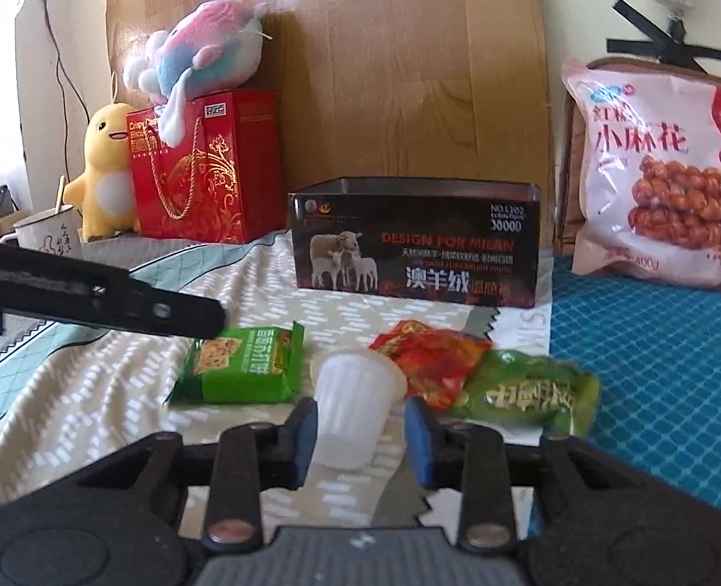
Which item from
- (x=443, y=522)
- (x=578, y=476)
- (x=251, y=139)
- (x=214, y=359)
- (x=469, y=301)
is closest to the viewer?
(x=578, y=476)

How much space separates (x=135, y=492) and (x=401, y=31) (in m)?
0.526

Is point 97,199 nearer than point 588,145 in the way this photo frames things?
No

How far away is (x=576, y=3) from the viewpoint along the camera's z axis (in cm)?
36.8

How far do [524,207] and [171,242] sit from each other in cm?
44.6

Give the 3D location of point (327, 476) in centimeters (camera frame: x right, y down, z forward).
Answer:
(-1.5, 8.0, 17.7)

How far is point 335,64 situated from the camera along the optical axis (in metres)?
0.503

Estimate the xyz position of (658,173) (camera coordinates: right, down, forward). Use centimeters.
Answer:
(26.5, -10.9, 31.0)

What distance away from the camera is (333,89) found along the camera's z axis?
0.519 metres

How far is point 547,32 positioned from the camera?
39.3cm

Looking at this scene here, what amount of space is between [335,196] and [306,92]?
0.281 m

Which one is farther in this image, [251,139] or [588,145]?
[251,139]

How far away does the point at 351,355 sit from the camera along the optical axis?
0.642ft

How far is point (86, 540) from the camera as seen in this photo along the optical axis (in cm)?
4.6

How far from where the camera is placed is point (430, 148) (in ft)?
1.673

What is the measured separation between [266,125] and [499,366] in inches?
17.95

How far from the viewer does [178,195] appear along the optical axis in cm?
54.8

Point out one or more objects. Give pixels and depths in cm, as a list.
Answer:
- large pink snack bag [667, 181]: 30.4 cm
- red gift bag [205, 167]: 51.8 cm
- open black tin box [417, 245]: 32.7 cm
- yellow plush duck [103, 170]: 56.6 cm
- white ribbed jelly cup [353, 405]: 18.4 cm
- white mug [48, 231]: 42.1 cm
